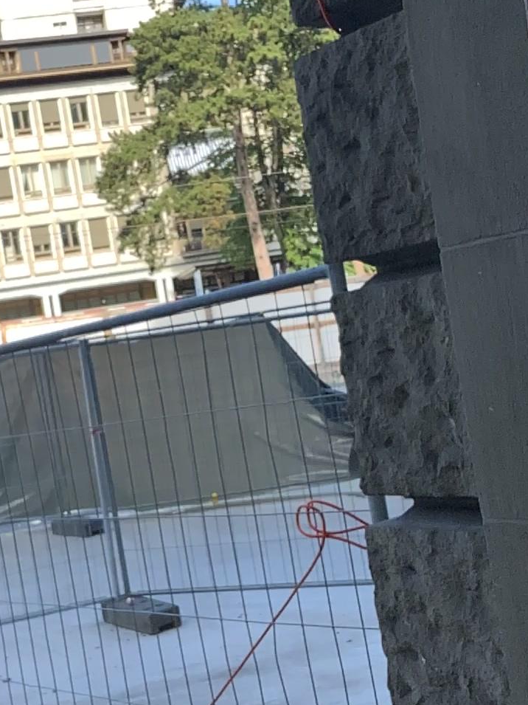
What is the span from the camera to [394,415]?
248 cm

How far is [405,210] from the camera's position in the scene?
237cm

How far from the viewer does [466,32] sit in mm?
2107

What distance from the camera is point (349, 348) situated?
2.56 metres

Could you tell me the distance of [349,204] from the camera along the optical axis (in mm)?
2496

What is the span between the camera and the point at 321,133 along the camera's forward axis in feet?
8.37

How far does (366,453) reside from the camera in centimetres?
254
